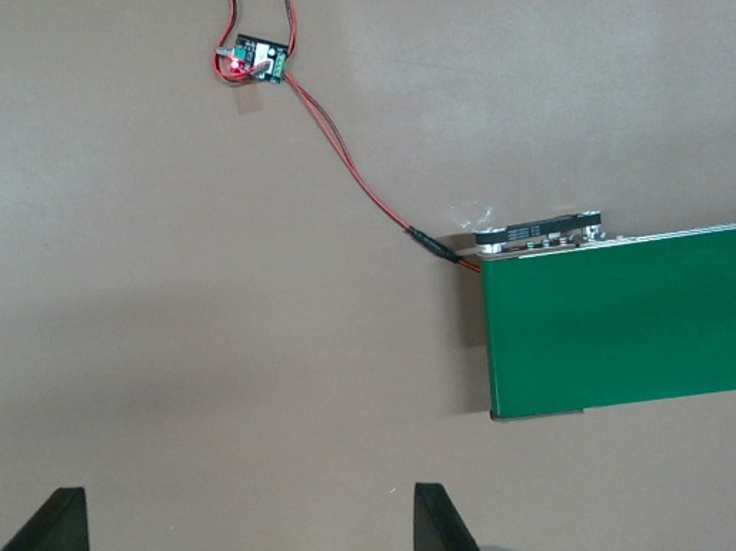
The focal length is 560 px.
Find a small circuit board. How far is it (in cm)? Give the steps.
Pixel: (250, 53)
Edge pixels: (232, 52), (283, 65)
Size in pixels = √((283 - 232)² + (65 - 52)²) = 53 px
True size ≈ 4.9 cm
Depth = focal length · true size / size in pixels = 560 · 4.9 / 53 = 51.8 cm
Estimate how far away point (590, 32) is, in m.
0.510
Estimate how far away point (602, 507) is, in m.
0.599
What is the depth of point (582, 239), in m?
0.502
